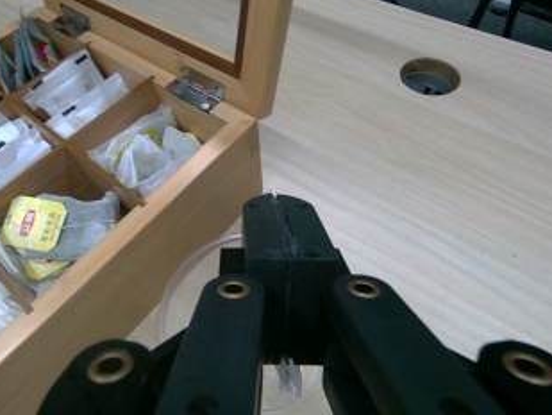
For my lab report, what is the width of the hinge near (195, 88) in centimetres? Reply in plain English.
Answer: I'd say 1.9 cm.
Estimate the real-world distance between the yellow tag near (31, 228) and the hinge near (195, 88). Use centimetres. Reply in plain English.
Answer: ~12.5 cm
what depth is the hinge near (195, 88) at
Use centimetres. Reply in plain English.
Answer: Estimated at 24.3 cm.
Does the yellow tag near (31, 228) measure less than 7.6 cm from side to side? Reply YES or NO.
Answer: YES
